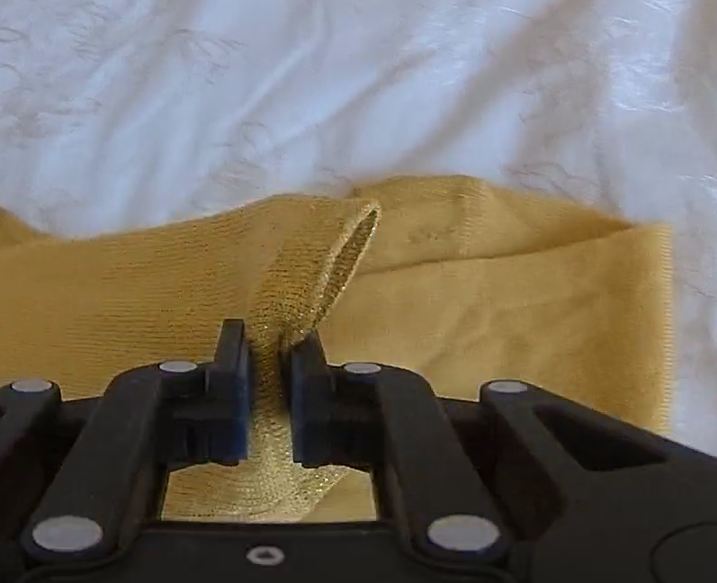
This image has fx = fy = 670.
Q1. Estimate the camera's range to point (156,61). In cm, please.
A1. 34.4 centimetres

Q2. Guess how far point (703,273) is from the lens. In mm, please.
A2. 226 millimetres

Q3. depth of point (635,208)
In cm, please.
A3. 24.1 centimetres

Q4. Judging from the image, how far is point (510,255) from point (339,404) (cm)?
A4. 15.7 centimetres

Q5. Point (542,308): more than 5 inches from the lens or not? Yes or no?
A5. yes

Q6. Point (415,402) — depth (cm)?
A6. 9.4 centimetres

